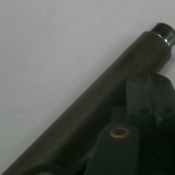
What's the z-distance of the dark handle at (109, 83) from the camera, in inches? 3.7 inches
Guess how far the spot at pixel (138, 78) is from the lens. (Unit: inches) 3.6 inches
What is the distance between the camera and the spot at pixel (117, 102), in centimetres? 9.3 centimetres
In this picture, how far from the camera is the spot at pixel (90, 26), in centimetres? 13.3 centimetres
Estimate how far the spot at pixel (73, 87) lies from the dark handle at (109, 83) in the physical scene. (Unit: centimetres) 2.9 centimetres
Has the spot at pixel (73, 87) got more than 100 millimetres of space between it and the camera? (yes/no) yes
